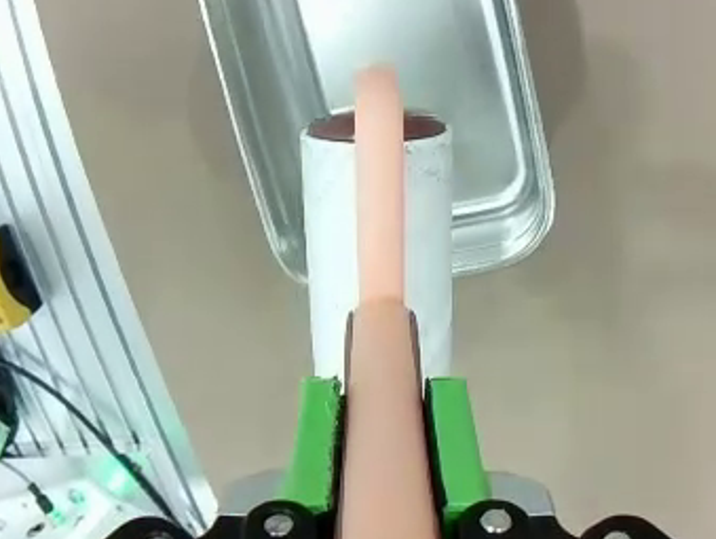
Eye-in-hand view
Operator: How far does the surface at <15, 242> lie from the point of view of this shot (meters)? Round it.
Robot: 0.61 meters.
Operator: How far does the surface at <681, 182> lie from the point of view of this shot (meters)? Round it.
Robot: 0.35 meters.
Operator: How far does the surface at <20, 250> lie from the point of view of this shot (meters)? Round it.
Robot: 0.61 meters.
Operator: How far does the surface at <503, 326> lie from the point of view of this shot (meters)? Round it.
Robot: 0.40 meters.
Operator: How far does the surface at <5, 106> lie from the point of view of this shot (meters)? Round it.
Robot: 0.57 meters.
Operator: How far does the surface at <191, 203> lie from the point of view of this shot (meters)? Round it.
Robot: 0.40 meters.
